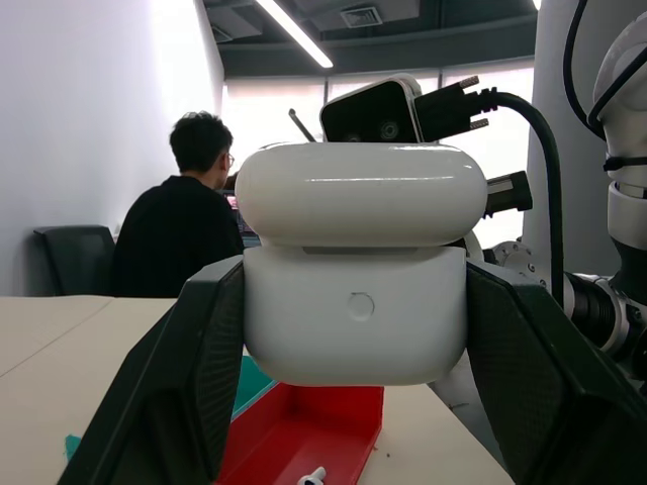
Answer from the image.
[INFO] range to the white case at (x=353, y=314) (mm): 86
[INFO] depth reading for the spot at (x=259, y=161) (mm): 83
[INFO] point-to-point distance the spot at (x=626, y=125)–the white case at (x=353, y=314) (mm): 282
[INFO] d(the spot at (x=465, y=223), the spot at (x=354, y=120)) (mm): 122
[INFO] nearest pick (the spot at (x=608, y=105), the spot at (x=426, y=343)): spot at (x=426, y=343)
